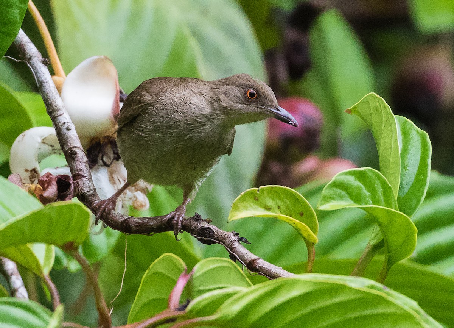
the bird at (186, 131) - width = 2 inches.
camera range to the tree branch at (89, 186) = 10 inches.
